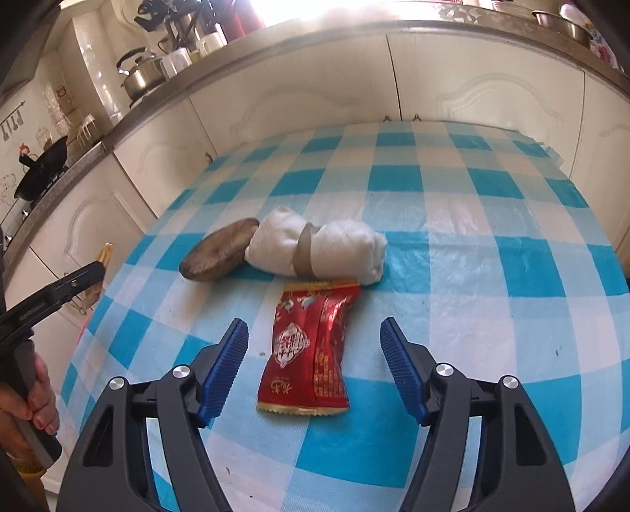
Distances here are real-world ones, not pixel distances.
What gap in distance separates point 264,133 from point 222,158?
98 millimetres

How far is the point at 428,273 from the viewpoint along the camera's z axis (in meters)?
0.149

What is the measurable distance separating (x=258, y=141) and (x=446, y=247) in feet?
1.385

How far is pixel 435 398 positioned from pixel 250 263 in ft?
0.499

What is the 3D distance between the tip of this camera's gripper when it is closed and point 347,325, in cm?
2.0

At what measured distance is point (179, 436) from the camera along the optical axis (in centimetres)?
4.3

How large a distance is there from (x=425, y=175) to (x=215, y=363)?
24.5 cm

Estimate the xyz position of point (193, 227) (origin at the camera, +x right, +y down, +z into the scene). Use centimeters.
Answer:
(-15.1, -4.1, 27.0)

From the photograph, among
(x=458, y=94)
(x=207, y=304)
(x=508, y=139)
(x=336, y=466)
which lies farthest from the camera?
(x=458, y=94)

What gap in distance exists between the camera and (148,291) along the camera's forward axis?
21.3 cm

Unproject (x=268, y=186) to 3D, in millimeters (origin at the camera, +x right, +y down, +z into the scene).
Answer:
(-59, -91, 285)

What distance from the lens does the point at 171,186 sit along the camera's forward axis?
601 mm

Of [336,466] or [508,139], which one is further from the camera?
[508,139]

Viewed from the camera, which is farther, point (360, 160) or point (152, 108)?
point (152, 108)

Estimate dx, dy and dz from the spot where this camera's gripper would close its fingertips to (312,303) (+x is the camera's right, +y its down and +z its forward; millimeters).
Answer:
(-3, -12, 8)

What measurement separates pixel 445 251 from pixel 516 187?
0.457 feet

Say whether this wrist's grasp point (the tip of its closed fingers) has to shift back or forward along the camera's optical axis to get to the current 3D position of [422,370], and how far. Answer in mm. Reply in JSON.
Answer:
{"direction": "back", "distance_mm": 56}

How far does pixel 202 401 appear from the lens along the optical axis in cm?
6.2

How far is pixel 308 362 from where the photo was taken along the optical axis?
0.366ft

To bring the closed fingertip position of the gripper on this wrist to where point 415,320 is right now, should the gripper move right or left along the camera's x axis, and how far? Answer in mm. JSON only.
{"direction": "right", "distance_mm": 56}

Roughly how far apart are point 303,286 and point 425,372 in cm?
9.7

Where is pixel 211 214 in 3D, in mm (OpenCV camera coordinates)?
(-131, -58, 278)

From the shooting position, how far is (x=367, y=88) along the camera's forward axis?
32.2 cm

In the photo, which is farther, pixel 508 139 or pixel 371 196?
pixel 508 139

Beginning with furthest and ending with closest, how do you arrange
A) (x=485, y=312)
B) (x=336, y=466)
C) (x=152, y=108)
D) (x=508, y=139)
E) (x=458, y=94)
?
(x=152, y=108), (x=458, y=94), (x=508, y=139), (x=485, y=312), (x=336, y=466)

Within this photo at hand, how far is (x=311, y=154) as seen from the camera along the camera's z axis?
31.9cm

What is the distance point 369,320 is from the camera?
138 mm
